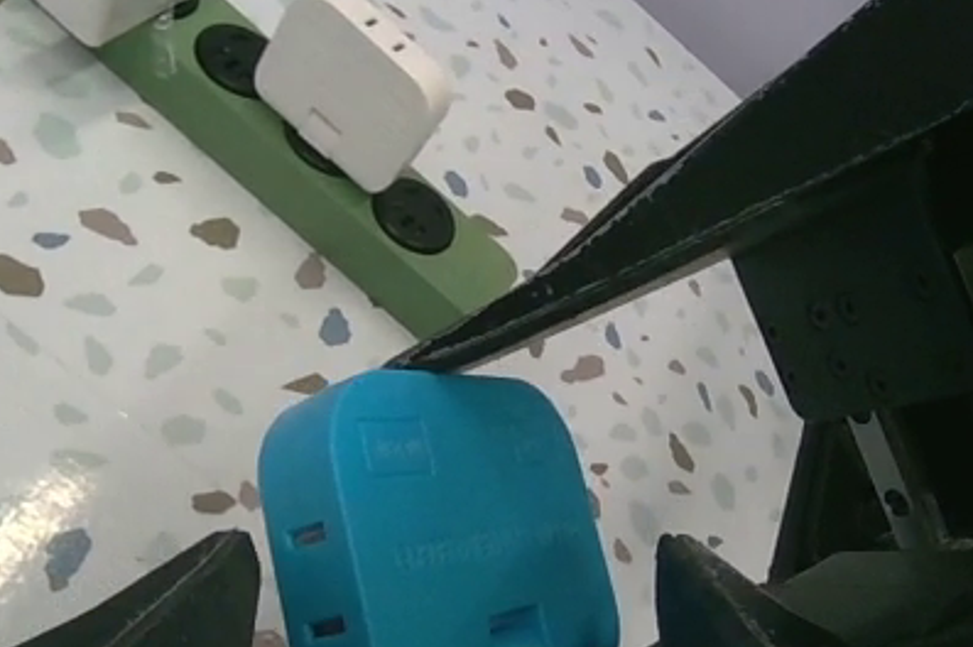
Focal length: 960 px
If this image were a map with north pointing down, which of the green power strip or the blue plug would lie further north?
the blue plug
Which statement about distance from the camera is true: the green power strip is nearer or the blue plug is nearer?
the blue plug is nearer
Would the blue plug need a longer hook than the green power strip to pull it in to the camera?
no
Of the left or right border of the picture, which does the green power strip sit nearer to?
left
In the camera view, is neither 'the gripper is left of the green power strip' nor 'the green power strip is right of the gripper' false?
no
